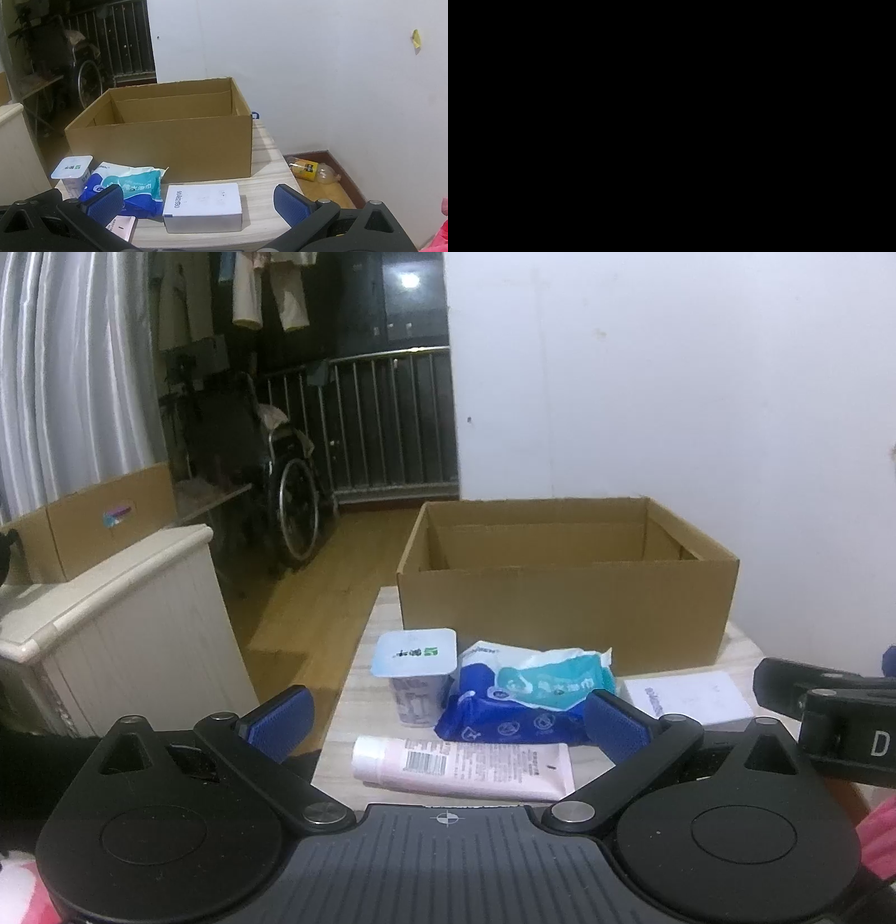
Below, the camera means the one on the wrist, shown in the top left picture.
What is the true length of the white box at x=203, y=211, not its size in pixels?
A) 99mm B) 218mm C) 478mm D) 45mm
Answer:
A) 99mm
